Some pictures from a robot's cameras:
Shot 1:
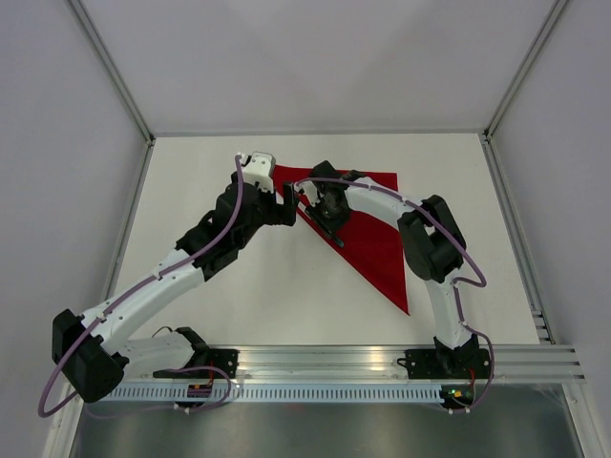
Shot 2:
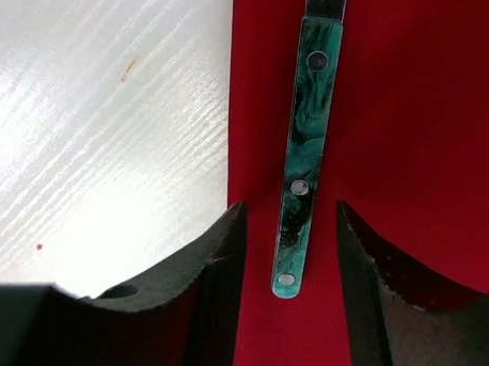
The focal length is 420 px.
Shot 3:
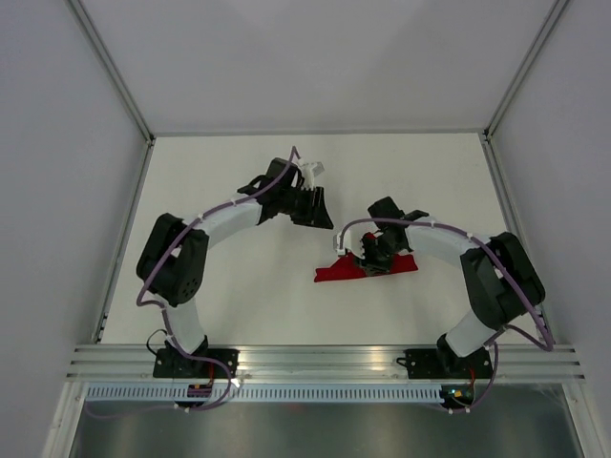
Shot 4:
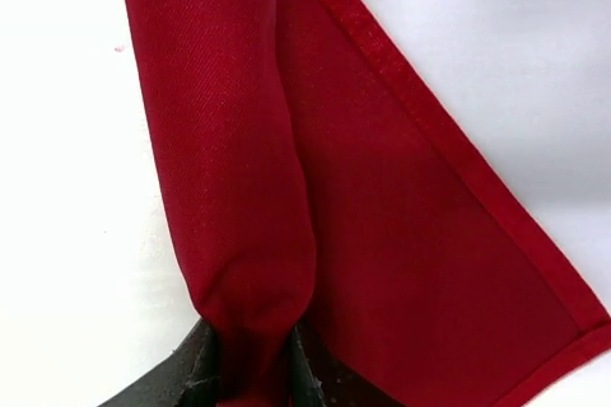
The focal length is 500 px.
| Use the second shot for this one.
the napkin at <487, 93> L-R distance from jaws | 2.6 in right |
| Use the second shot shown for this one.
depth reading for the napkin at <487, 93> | 5.4 in |
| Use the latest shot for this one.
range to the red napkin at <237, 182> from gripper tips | 1.8 in |
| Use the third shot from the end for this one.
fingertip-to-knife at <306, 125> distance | 1.1 in |
